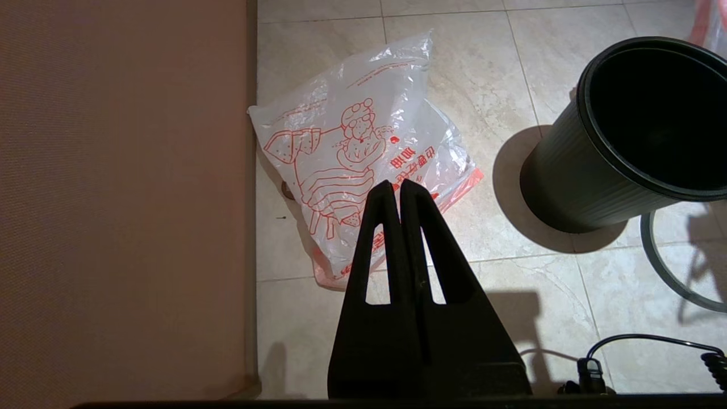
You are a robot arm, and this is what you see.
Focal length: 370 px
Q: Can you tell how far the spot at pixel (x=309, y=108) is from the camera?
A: 0.712 metres
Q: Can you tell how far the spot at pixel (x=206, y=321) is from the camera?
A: 0.432 metres
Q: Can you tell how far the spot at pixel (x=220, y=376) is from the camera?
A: 0.459 metres
